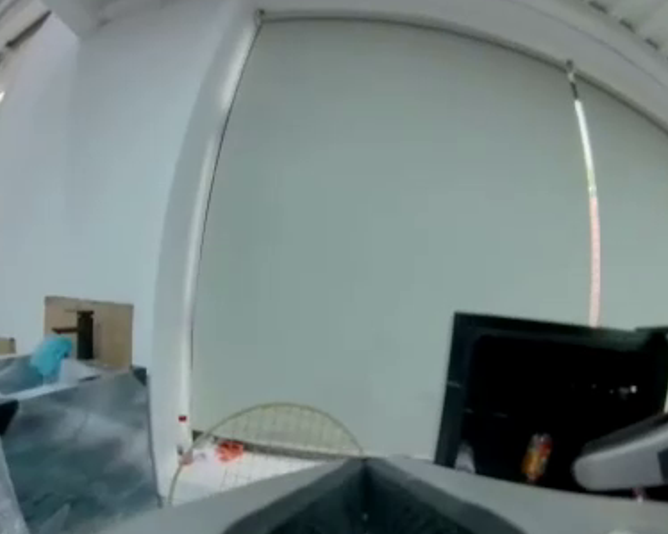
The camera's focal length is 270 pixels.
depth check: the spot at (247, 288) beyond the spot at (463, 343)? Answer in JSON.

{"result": true}

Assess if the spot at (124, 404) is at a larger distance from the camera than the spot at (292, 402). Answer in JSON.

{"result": false}

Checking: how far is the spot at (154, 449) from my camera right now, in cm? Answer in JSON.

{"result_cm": 74.1}

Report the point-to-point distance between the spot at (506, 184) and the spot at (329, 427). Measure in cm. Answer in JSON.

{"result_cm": 127.2}

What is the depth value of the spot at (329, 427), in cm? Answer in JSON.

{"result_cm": 94.9}

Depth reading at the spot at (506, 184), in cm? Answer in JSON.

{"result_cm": 105.6}

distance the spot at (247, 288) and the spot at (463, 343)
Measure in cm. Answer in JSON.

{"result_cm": 87.3}

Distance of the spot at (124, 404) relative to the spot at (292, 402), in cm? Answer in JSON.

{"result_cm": 59.4}

